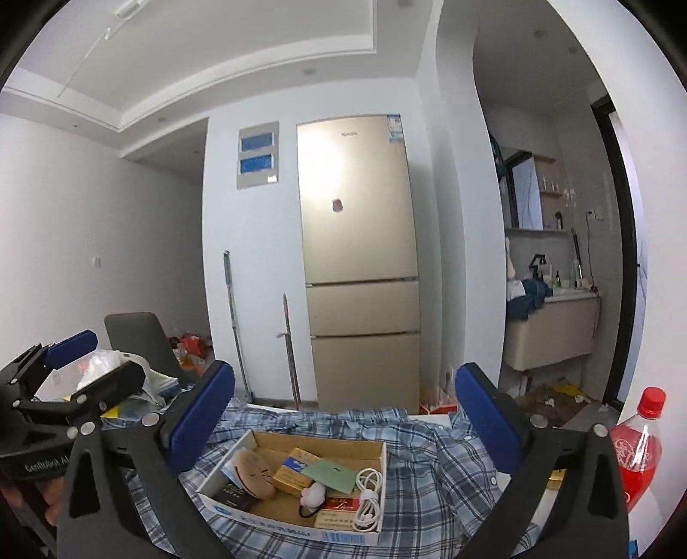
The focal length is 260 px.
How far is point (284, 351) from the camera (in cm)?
180.0
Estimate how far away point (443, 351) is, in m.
1.65
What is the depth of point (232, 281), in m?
1.80
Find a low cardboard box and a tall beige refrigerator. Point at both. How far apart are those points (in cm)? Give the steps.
Low cardboard box: pixel (265, 445), depth ≈ 40.0 cm
Tall beige refrigerator: pixel (354, 183), depth ≈ 115.1 cm
Offset in the image plane ≈ 78.5 cm
Depth offset = 115.1 - 40.0 = 75.1 cm
Distance = sqrt(offset in the image plane^2 + depth offset^2) = sqrt(78.5^2 + 75.1^2) = 108.6 cm
